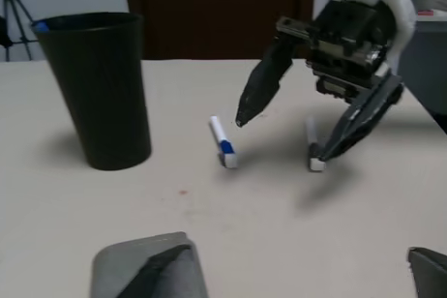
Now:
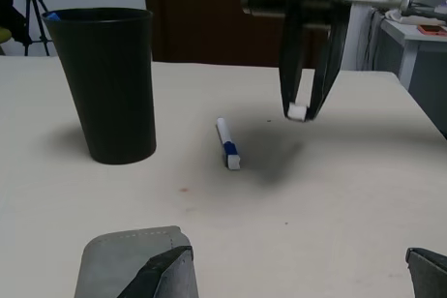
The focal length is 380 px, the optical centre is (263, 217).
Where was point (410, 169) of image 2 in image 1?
[405, 158]
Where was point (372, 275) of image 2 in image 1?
[375, 267]
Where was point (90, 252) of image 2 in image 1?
[99, 263]
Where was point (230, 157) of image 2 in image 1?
[227, 156]
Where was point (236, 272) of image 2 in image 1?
[243, 272]
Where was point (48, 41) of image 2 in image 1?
[29, 42]
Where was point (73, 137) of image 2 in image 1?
[67, 145]
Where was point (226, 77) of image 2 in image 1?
[216, 73]
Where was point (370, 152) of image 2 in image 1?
[364, 142]
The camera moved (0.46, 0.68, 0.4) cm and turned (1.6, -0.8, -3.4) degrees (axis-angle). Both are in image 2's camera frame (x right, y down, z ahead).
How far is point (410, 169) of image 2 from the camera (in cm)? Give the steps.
Same point in image 1: (405, 158)
Lens distortion: small
Without the rotation = (405, 158) rotated by (-1.6, 0.8, 3.4) degrees = (413, 177)
Shift in y = 177 − 169 = 8 px, too small to triangulate
Depth by eye ≈ 33.7 cm
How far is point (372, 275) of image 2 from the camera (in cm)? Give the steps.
Same point in image 1: (375, 267)
Lens distortion: small
Without the rotation = (375, 267) rotated by (-1.6, 0.8, 3.4) degrees = (378, 285)
Shift in y = 285 − 275 = 10 px
Pixels from centre = 285 − 217 = 68 px
Depth = (focal length × move down − pixels from centre × move ahead) ÷ shift = (380 × 0.68 − 68 × 0.4) ÷ 10 = (258.4 − 27.2) ÷ 10 = 231.2 ÷ 10 = 23.1 cm
